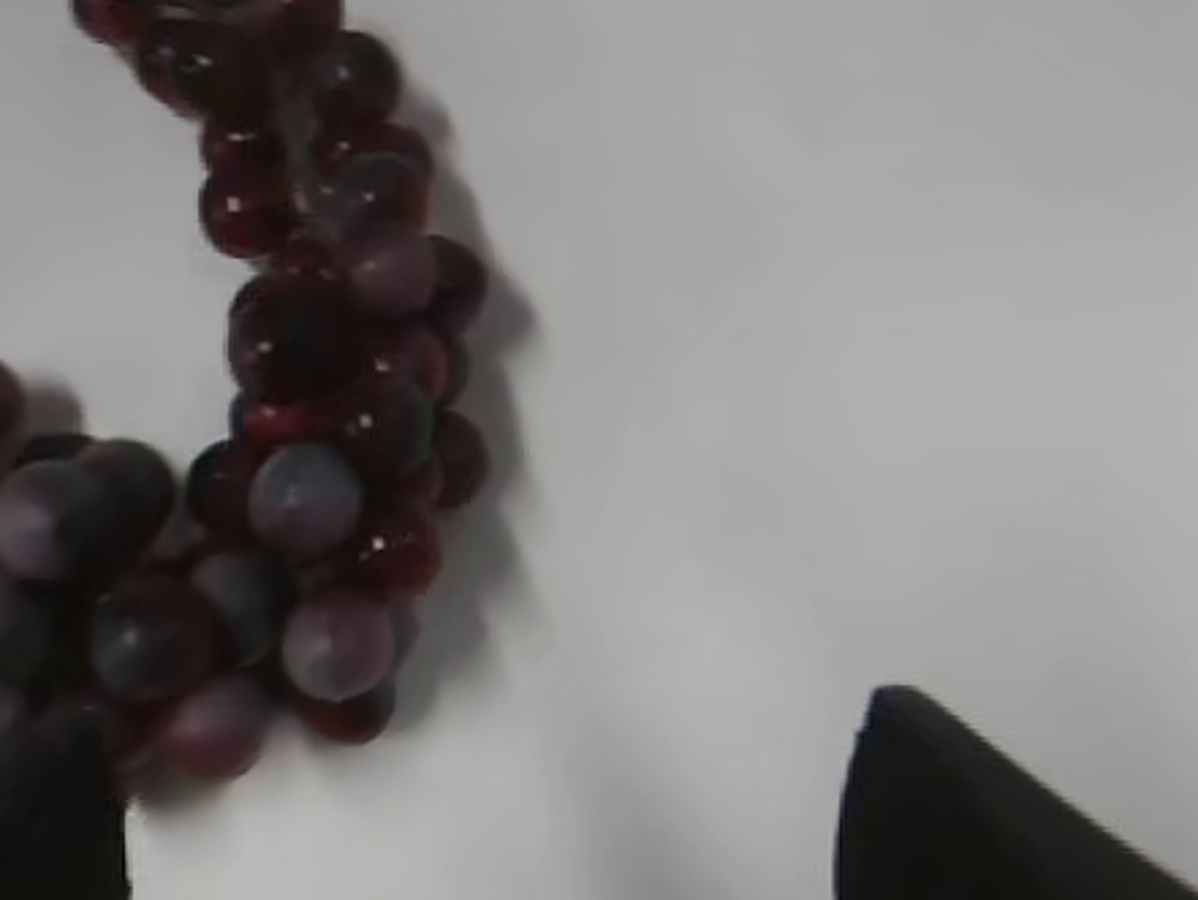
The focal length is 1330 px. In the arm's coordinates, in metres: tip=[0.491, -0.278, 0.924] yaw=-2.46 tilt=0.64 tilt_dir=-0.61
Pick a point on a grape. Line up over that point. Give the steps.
Grape: pixel (142, 515)
Spot straight below the gripper: (621, 791)
Error right in the picture ≈ -0.070 m
Error up in the picture ≈ 0.045 m
Picture right, in the arm's axes = (cos(yaw), sin(yaw)) = (cos(-2.46), sin(-2.46)) = (-0.777, -0.630)
Picture up, in the arm's axes = (-sin(yaw), cos(yaw)) = (0.630, -0.777)
Move = error right · picture right + error up · picture up = -0.070 · (-0.777, -0.630) + 0.045 · (0.630, -0.777) = (0.083, 0.009) m
New position = tip + move = (0.491, -0.278) + (0.083, 0.009) = (0.574, -0.269) m
Length of the move = √(0.083² + 0.009²) = 0.083 m
Already lined up (within 0.02 m)? 0.083 ≥ 0.02, so no
